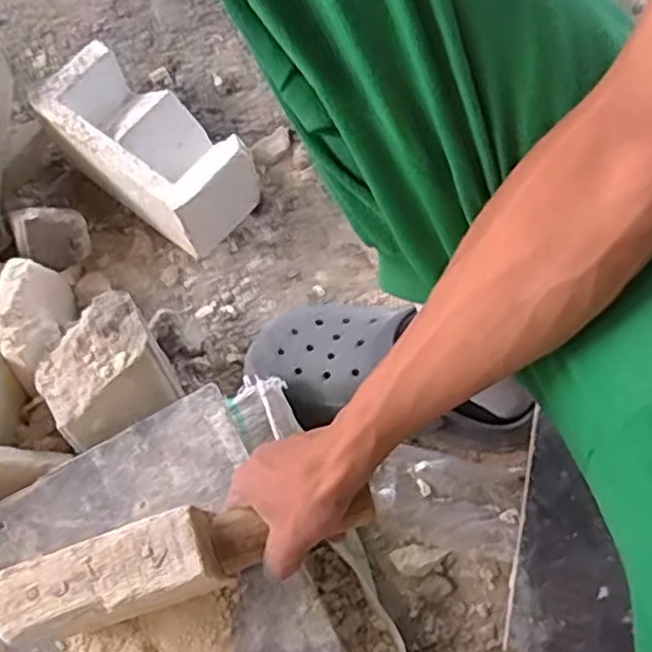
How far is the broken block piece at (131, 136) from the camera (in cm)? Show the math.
Endpoints: (56, 72), (245, 220)
Actual span: about 24.4 cm
Apparent span = sqrt((245 - 56)^2 + (220 - 72)^2) = 240 px
Focal length: about 710 px
Depth = focal length * actual span / apparent span = 710 * 24.4 / 240 = 72.2 cm
